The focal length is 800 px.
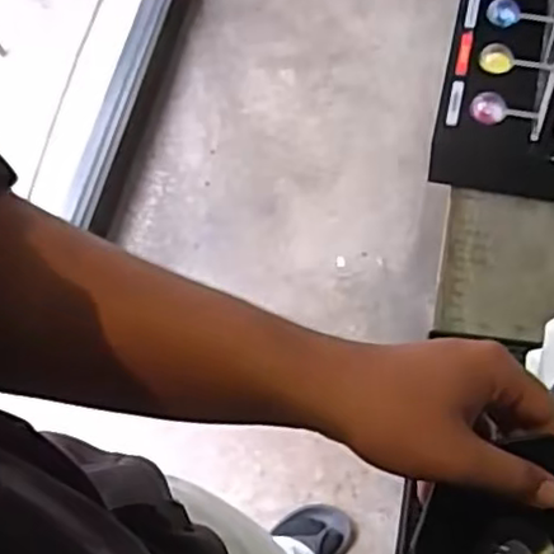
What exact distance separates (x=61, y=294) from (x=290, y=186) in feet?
4.543

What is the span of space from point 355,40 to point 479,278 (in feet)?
4.620

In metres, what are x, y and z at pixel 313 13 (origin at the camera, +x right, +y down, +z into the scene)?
(0.092, -0.625, 2.009)

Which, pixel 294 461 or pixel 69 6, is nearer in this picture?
pixel 294 461

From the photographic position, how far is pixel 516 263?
0.637 metres

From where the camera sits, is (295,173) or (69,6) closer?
(295,173)

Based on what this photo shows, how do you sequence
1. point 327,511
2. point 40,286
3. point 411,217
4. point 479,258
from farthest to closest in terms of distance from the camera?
point 411,217, point 327,511, point 479,258, point 40,286

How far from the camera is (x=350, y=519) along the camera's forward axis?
1343 millimetres

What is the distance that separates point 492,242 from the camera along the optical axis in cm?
65.0

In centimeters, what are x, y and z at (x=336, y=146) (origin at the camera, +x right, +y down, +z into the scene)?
(12.6, -27.0, 171.8)

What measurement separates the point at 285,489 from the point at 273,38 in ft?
3.685

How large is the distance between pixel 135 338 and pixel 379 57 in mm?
1623

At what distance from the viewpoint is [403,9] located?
204.3cm

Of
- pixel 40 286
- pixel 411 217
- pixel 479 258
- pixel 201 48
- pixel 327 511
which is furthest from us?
pixel 201 48

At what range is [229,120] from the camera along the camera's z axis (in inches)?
73.76

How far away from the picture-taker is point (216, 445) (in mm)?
1453

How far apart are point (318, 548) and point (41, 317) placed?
104.4 cm

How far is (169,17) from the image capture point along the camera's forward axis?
2.025m

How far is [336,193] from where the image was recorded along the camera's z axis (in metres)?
1.690

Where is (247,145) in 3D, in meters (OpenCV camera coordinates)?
(-0.062, -0.287, 1.842)

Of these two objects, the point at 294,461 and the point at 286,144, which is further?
the point at 286,144

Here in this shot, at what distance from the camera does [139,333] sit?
37.4cm

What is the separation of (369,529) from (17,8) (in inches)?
64.81
